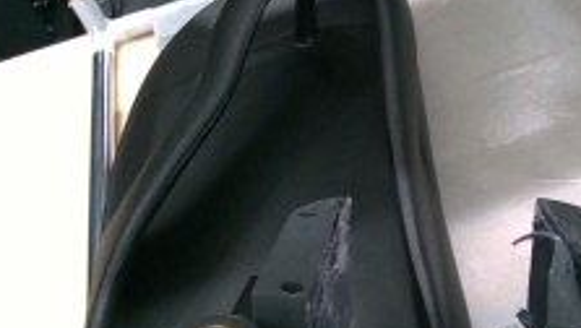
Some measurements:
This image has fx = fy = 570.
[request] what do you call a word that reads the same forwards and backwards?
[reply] it's called a palindrome.
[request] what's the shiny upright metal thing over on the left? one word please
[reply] pole
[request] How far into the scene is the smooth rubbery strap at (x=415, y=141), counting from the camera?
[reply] 14.1 centimeters.
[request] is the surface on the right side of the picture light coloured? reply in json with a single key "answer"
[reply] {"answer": "yes"}
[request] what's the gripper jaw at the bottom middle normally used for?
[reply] it's used for grasping and holding things.
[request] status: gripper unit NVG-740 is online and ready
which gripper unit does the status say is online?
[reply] the unit that's online is NVG-740.
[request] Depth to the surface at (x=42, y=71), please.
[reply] 32.4 centimeters.
